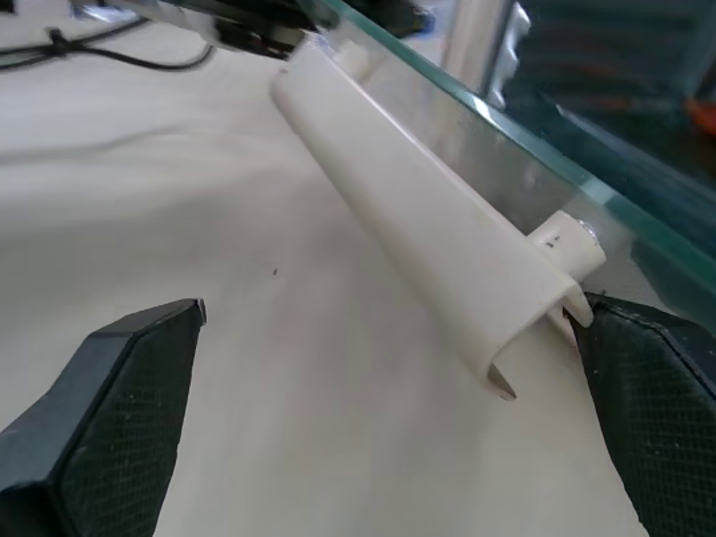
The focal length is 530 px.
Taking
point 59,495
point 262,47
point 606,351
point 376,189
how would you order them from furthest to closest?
point 262,47 → point 376,189 → point 606,351 → point 59,495

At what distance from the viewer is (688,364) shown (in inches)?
2.65

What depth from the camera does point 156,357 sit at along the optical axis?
0.258 feet

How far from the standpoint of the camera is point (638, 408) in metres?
0.08

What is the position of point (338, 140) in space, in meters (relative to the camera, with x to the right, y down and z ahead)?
(-0.005, -0.032, 0.132)

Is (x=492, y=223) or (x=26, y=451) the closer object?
(x=26, y=451)

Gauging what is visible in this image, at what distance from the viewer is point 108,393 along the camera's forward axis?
0.06 metres

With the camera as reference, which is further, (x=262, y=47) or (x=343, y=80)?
(x=262, y=47)

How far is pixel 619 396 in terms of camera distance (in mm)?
82

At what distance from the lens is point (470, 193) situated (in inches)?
3.98

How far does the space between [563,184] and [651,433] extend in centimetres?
4.8

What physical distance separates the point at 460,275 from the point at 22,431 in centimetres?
7.2

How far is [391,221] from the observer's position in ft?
0.38

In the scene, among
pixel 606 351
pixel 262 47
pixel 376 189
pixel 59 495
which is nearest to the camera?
pixel 59 495

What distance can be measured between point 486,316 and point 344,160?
0.187 feet

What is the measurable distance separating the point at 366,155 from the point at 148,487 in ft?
0.27

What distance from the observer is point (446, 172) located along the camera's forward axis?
10.6 cm

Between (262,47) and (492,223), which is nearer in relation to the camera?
(492,223)

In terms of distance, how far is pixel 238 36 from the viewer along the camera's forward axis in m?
0.23

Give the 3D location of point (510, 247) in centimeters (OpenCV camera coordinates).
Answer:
(2.7, -0.4, 9.3)

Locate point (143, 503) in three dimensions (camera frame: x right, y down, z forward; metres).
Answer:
(-0.030, 0.033, 0.073)

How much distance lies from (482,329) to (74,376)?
6.5 cm
